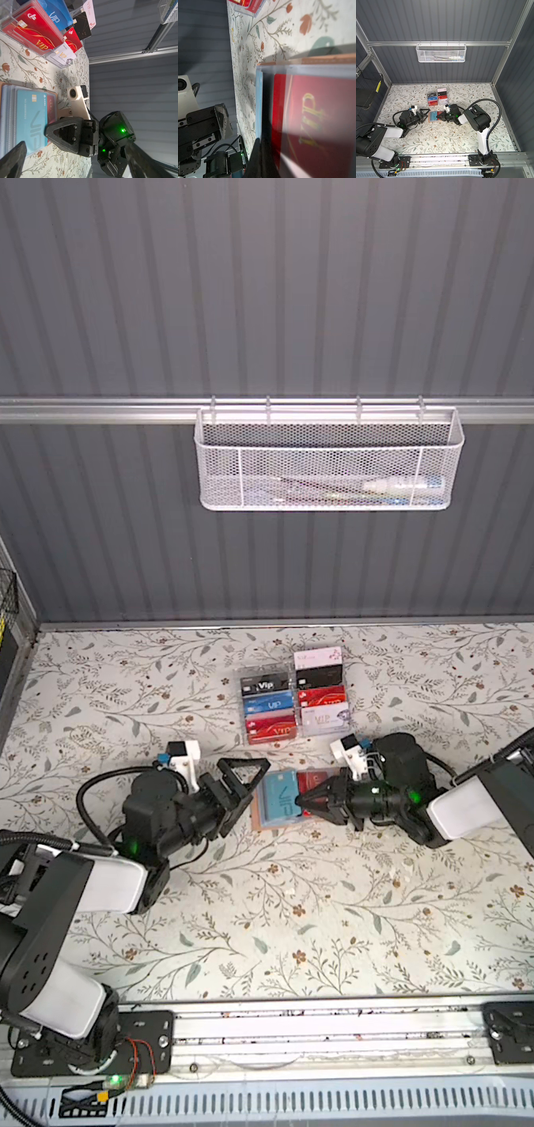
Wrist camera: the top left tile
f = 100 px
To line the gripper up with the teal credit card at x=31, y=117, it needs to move 6.6 cm to the left.
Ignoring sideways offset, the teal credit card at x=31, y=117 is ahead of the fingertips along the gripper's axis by 5.9 cm.
